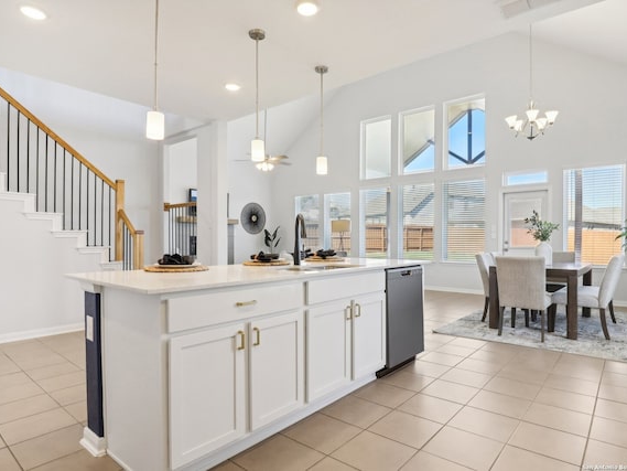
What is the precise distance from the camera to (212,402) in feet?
6.07

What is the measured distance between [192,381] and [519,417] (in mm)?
1985

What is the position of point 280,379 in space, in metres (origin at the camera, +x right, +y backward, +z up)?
(-0.18, -2.18, -0.81)

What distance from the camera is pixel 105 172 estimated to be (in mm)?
7150

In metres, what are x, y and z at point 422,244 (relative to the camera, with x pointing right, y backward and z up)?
(2.35, -8.27, -0.19)

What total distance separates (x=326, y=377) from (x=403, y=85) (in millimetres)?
7448

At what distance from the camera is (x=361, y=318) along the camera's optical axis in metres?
2.80

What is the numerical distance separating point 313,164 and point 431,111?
3.25m

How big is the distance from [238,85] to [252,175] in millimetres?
5876

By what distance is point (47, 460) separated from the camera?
6.63 ft

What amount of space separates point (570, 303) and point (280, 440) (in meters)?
3.50

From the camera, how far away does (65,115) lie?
260 inches

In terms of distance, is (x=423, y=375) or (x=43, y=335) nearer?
(x=423, y=375)

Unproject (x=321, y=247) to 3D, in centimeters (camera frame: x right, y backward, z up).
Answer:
(20, -990, -31)

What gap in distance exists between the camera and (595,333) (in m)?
4.26

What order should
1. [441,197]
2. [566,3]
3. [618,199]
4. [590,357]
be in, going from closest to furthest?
[566,3], [590,357], [618,199], [441,197]

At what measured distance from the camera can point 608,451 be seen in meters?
1.97

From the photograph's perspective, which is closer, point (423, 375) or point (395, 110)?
point (423, 375)

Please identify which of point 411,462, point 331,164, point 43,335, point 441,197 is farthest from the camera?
point 331,164

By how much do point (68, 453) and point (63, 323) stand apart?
307 cm

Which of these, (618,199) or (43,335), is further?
(618,199)

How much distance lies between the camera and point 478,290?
24.0ft

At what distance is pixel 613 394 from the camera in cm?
269
